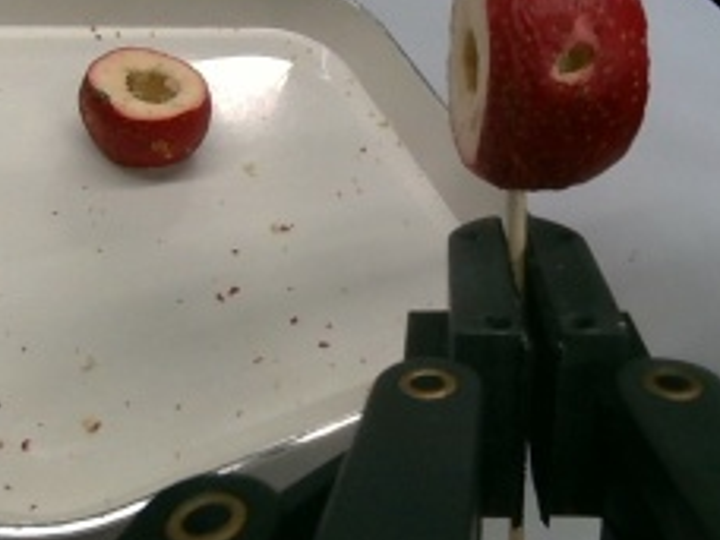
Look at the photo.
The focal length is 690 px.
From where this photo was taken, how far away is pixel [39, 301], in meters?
That's 0.147 m.
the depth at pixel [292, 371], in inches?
6.1 in, roughly.
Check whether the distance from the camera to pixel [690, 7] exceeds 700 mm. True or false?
False
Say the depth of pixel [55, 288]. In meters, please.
0.149 m.
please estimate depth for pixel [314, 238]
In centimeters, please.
Close to 18.0 cm.
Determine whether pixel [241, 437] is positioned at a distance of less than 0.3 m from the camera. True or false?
True
